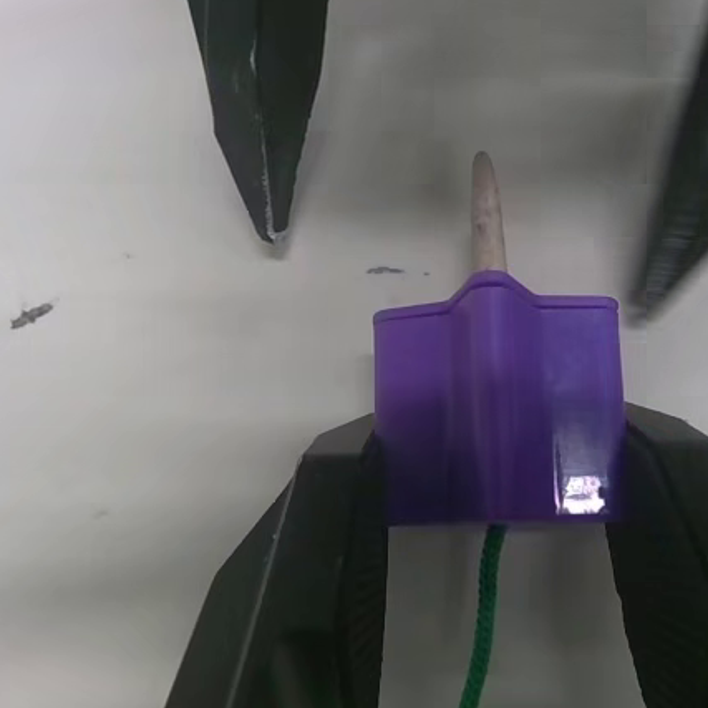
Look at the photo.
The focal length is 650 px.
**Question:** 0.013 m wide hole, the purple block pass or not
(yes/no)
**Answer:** No.

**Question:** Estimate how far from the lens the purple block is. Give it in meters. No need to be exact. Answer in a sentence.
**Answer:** The distance between the lens and the purple block is 0.08 m.

